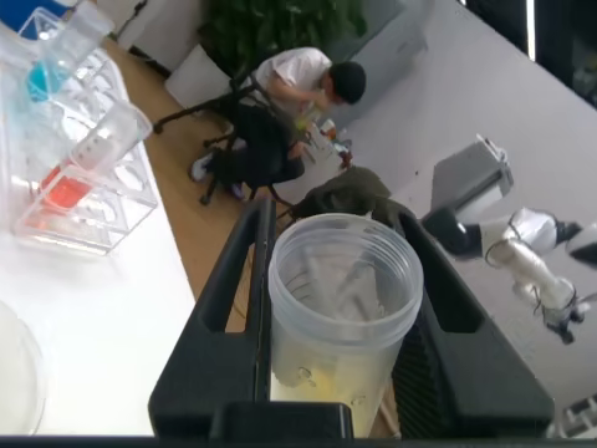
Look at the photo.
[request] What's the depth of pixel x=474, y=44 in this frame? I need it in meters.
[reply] 3.29 m
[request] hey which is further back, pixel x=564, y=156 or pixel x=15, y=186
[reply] Pixel x=564, y=156
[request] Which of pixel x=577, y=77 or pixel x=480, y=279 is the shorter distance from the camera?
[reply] Pixel x=480, y=279
